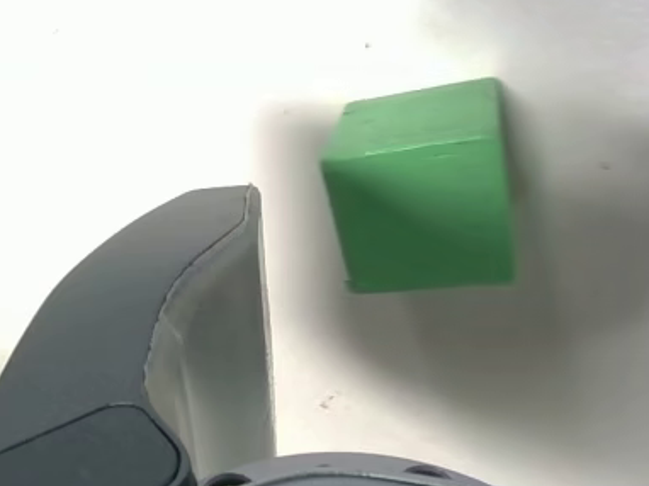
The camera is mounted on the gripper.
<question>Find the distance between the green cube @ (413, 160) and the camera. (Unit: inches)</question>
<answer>Seen from the camera, the green cube @ (413, 160) lies at a depth of 5.9 in.</answer>
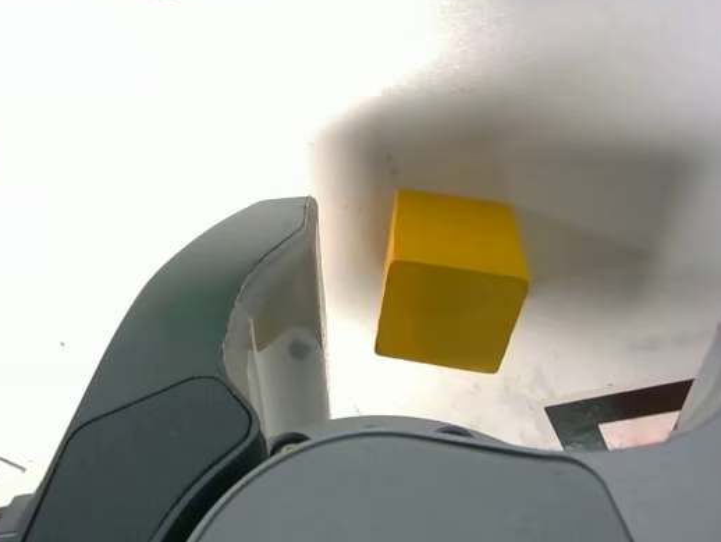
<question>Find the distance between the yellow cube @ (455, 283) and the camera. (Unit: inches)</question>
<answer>Seen from the camera, the yellow cube @ (455, 283) lies at a depth of 6.1 in.</answer>
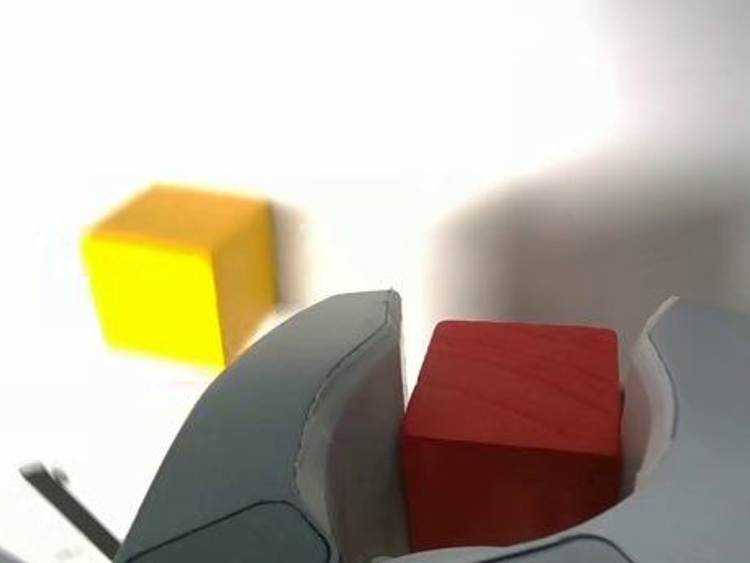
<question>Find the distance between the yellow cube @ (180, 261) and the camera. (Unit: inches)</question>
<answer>Seen from the camera, the yellow cube @ (180, 261) lies at a depth of 6.6 in.</answer>
